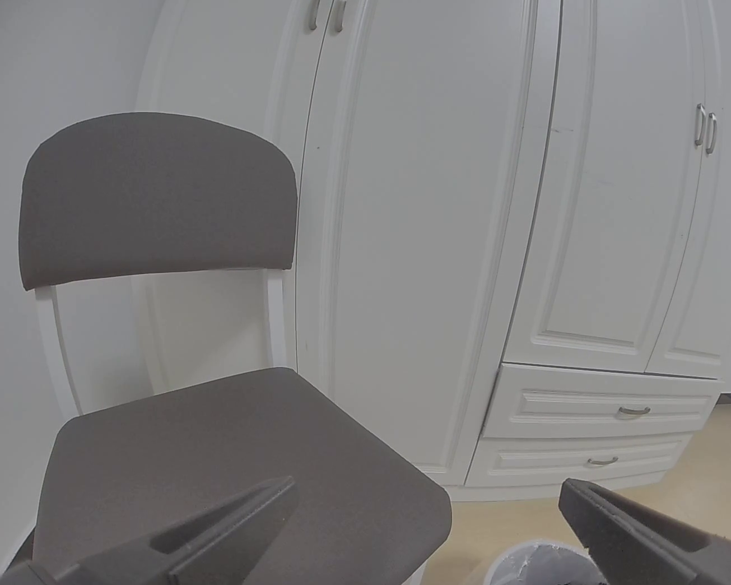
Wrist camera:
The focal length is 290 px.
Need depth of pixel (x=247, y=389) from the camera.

Somewhere near 39.5 cm.

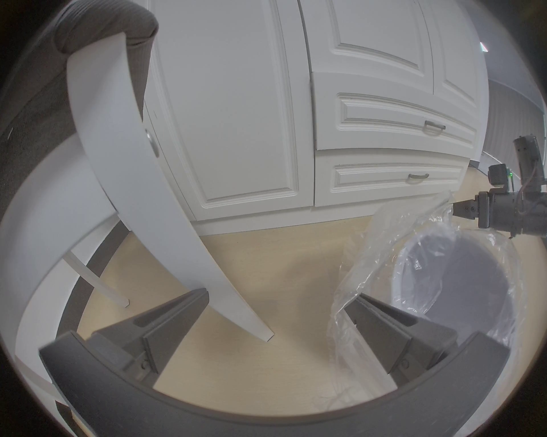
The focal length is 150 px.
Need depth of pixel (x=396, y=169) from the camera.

Somewhere near 37.0 cm.

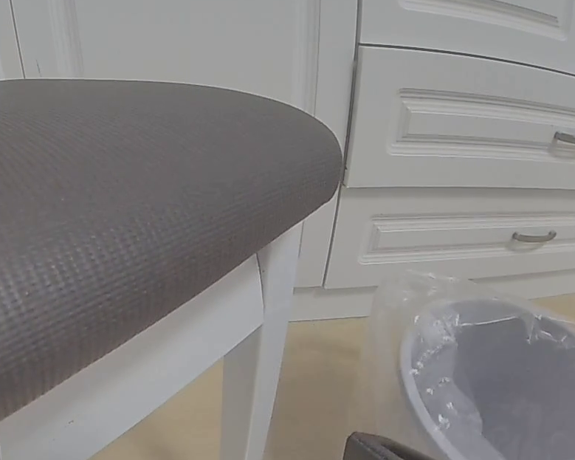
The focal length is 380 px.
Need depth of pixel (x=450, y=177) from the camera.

Somewhere near 56.2 cm.

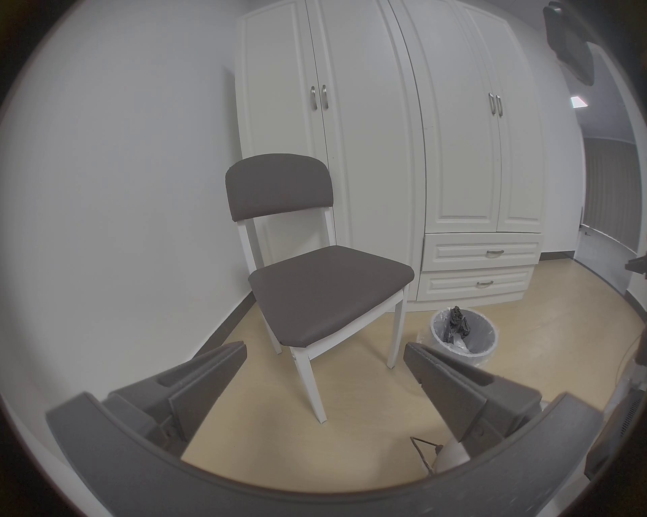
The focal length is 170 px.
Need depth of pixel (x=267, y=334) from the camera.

Somewhere near 85.6 cm.

